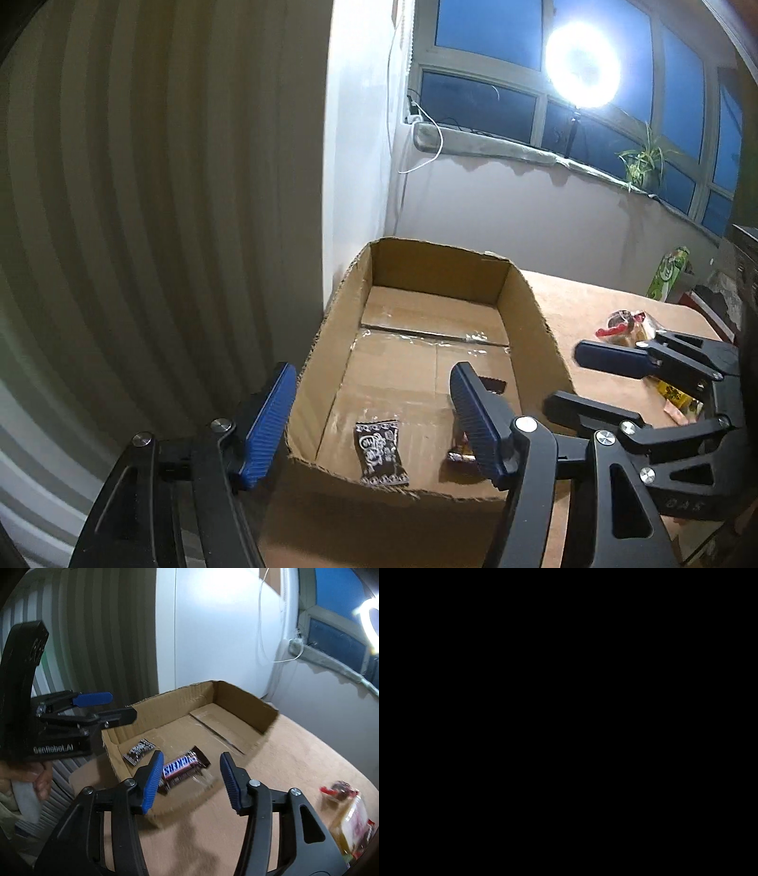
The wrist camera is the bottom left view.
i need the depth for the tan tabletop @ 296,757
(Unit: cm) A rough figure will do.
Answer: 21 cm
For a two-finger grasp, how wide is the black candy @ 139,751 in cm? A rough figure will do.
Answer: 2 cm
